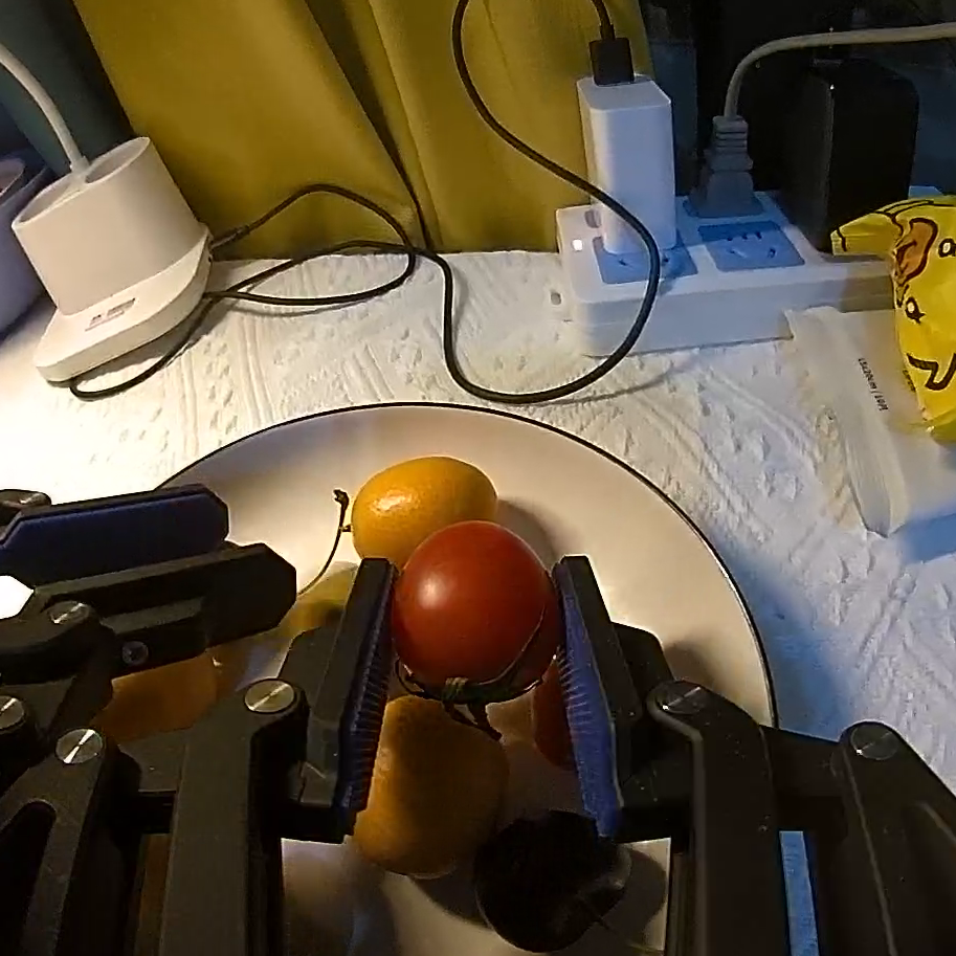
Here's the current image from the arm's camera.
### Numbering the items starting from the image's left edge, which gets number 1, the large red tomato located at (472, 593) or the power strip?
A: the large red tomato
B: the power strip
A

### If the only one of the power strip and the large red tomato located at (472, 593) left unmoved is the one nearest the lens, is the large red tomato located at (472, 593) left unmoved?
A: yes
B: no
A

### Coming at the power strip from the same side as the large red tomato located at (472, 593): is that the right or left in the camera image?
A: right
B: left
B

### If objects in the photo were listed from top to bottom, which of the power strip or the large red tomato located at (472, 593) would come later?
A: the power strip
B: the large red tomato
B

### By the rule that equal-sized things look smaller with distance, which of two equal-sized objects at these positions would seem largest, the power strip or the large red tomato located at (472, 593)?
A: the large red tomato
B: the power strip
A

